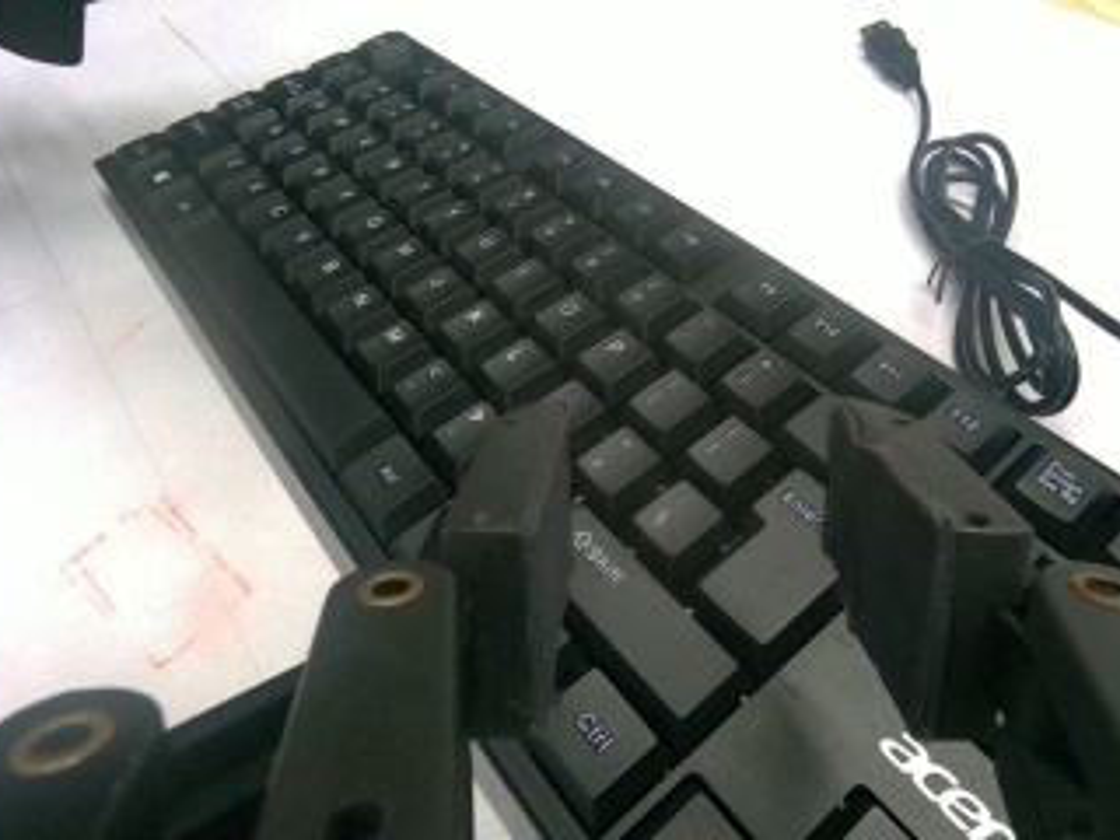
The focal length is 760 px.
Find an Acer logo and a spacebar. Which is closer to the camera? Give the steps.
Acer logo: at (936, 778), depth ~ 12.1 cm
Spacebar: at (337, 414), depth ~ 17.7 cm
Comparison: 12.1 < 17.7
Answer: Acer logo
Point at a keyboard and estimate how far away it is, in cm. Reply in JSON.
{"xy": [435, 271], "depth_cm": 20.7}
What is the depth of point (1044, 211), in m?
0.244
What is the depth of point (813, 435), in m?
0.161
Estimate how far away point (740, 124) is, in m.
0.283
